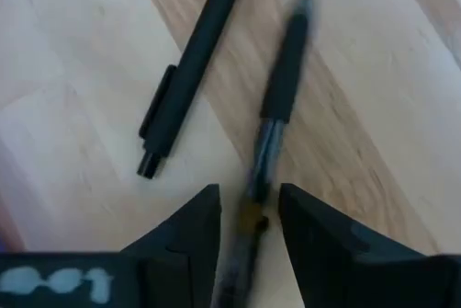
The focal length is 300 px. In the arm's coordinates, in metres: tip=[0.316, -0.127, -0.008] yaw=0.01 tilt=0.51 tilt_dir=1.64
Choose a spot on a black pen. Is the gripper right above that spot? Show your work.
Black pen: at (252, 223)
Where the gripper would land: (253, 197)
Offset right in the image ≈ -0.001 m
Offset up in the image ≈ -0.010 m
Image right, in the arm's axes = (cos(yaw), sin(yaw)) = (cos(0.01), sin(0.01)) = (1.000, 0.010)
Image up, in the arm's axes = (-sin(yaw), cos(yaw)) = (-0.010, 1.000)
Move = offset right * image right + offset up * image up = -0.001 * (1.000, 0.010) + (-0.010) * (-0.010, 1.000) = (-0.001, -0.010) m
Target = tip + move = (0.316, -0.127) + (-0.001, -0.010) = (0.315, -0.137) m
Length of the move = sqrt((-0.001)^2 + (-0.010)^2) = 0.010 m
Lined up (within 0.02 m)? 0.010 < 0.02, so yes
